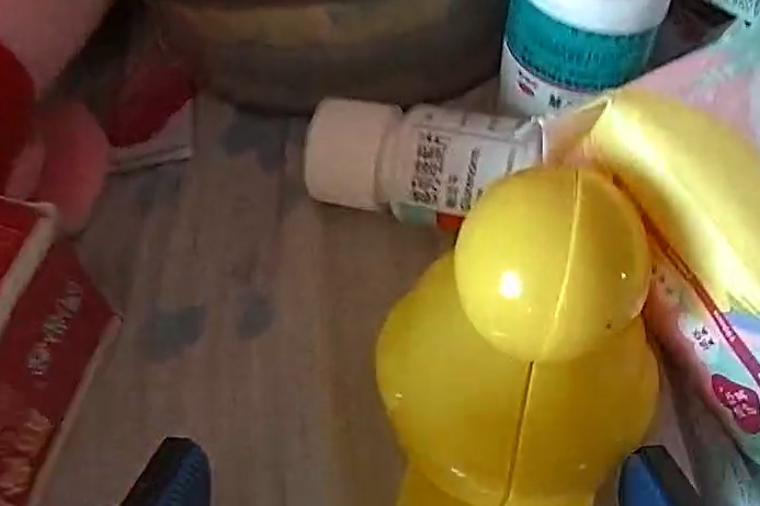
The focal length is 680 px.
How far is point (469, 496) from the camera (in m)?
0.113
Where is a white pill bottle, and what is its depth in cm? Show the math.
Pixel: (412, 164)
Edges: (418, 222), (424, 105)
Size in pixels = √((424 − 418)² + (222 − 105)²) = 117 px
True size ≈ 2.6 cm
Depth = focal length × true size ÷ size in pixels = 680 × 2.6 ÷ 117 = 15.1 cm
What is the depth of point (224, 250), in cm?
15.8
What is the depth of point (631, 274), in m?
0.103
